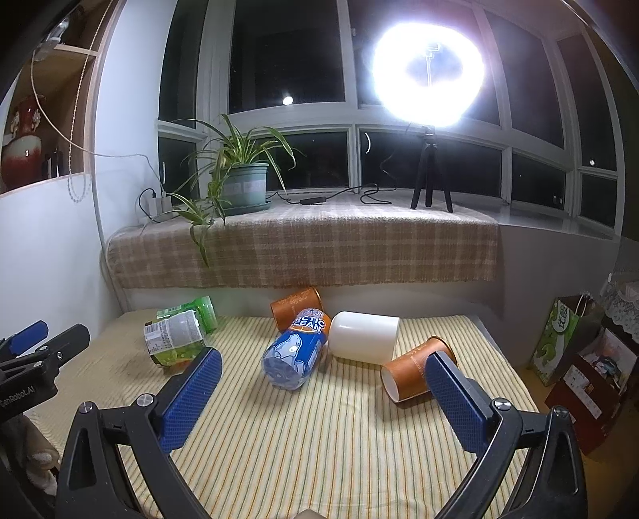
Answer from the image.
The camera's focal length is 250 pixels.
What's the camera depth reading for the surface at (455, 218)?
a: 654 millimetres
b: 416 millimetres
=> b: 416 millimetres
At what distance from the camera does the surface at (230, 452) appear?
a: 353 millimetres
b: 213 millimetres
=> b: 213 millimetres
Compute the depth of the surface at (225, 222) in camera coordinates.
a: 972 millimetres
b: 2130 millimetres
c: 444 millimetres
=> c: 444 millimetres
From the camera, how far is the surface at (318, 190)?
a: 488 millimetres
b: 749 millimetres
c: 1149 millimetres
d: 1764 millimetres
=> c: 1149 millimetres
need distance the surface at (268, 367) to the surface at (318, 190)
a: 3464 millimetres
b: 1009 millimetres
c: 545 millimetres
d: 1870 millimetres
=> b: 1009 millimetres
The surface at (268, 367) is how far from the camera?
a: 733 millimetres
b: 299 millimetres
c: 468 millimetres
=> b: 299 millimetres
